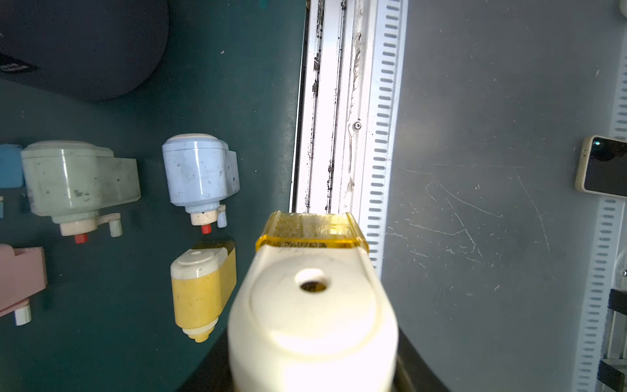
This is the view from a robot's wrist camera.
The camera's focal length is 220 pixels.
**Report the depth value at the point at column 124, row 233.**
28 centimetres

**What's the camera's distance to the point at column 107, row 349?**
29 centimetres

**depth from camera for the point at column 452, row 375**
33 centimetres

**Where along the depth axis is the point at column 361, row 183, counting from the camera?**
30 centimetres

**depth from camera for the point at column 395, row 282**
31 centimetres

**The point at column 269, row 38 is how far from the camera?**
28 centimetres

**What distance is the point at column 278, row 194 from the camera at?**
30 centimetres

